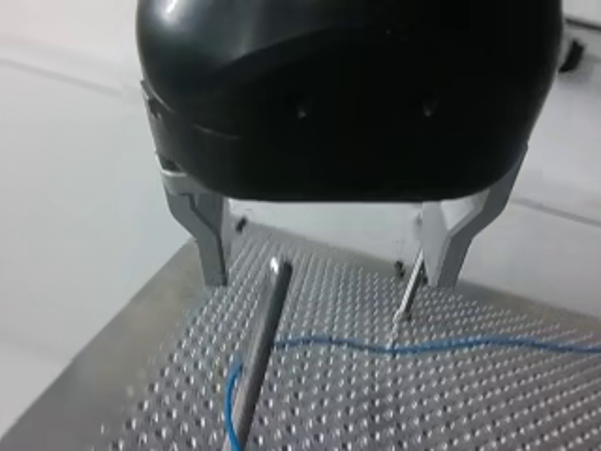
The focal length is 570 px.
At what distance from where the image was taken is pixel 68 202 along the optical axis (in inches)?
51.20

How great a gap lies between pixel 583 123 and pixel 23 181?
49.68 inches

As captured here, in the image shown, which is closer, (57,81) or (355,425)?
(355,425)

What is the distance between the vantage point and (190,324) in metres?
0.484

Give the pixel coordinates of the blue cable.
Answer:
[464,344]

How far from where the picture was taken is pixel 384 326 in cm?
57.2

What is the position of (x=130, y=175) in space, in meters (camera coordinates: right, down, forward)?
(-0.378, -0.111, 1.265)

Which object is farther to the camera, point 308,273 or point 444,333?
point 308,273

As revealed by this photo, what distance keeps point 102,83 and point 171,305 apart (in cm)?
85.4

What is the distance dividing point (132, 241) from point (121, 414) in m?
0.989

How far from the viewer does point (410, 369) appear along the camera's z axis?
50.7 cm

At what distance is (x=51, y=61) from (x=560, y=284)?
47.57 inches

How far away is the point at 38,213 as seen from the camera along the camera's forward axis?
4.325 ft

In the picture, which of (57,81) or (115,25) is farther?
(115,25)

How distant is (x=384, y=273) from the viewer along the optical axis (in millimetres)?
705

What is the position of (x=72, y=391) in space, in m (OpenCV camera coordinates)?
(-0.151, 0.110, 0.373)

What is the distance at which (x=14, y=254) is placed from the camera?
135.8 centimetres

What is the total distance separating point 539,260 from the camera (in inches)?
46.56
